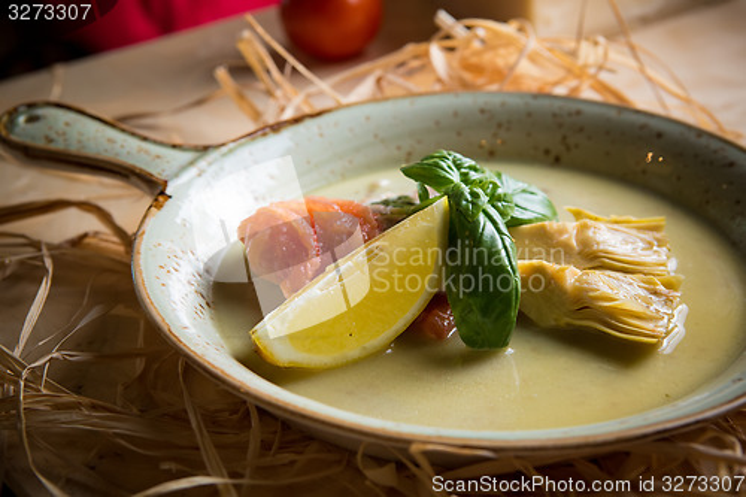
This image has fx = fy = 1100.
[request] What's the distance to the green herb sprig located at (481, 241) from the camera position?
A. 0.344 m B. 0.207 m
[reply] A
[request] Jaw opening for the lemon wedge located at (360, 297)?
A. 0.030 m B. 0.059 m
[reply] A
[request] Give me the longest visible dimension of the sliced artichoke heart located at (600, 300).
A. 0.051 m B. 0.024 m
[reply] A
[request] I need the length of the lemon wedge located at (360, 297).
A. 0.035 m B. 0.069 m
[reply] B
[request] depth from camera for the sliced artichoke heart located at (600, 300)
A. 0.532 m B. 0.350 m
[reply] B
